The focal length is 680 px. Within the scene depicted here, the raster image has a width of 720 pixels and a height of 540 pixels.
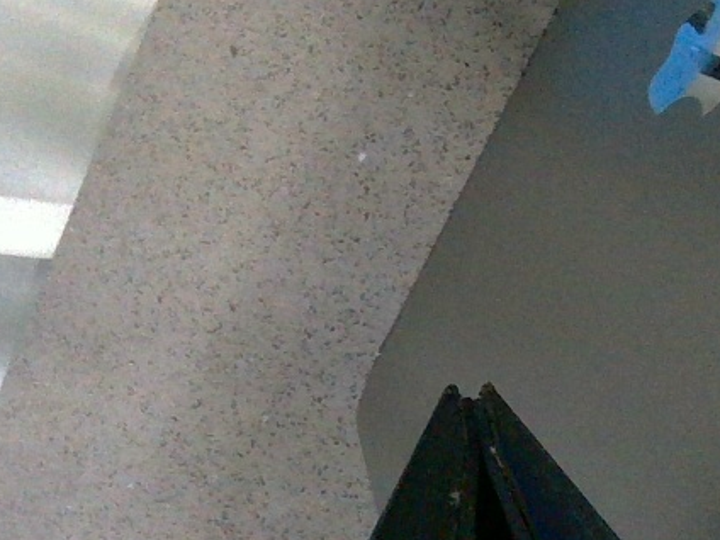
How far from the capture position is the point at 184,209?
1.143ft

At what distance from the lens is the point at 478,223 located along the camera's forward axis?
0.24 m

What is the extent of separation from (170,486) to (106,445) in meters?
0.06

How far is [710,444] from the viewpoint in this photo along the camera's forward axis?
187mm

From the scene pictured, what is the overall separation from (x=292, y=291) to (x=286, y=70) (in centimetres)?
10.3

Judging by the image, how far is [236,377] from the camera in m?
0.31

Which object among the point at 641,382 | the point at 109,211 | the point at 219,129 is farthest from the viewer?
the point at 109,211

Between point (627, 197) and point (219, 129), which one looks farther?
point (219, 129)

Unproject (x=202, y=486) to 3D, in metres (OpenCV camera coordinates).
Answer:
(-0.073, 0.101, 0.320)

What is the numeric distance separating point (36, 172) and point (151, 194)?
0.247 ft

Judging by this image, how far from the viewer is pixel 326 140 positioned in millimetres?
298

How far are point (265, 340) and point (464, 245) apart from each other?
0.11 meters

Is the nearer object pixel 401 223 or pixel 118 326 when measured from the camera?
pixel 401 223

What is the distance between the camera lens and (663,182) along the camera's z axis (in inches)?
8.10

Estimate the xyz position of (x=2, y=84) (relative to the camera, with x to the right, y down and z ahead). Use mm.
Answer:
(-188, -98, 366)

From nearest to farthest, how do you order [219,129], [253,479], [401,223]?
[401,223] → [253,479] → [219,129]

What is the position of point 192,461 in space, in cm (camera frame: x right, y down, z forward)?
(-7.9, 9.1, 32.5)

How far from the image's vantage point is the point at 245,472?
305 mm

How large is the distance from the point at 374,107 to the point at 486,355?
116mm

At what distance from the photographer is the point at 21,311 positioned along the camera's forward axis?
0.44 metres

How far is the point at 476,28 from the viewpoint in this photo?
26.0cm

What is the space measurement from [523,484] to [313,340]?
0.22 meters

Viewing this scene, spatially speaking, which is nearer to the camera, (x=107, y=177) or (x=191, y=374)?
(x=191, y=374)
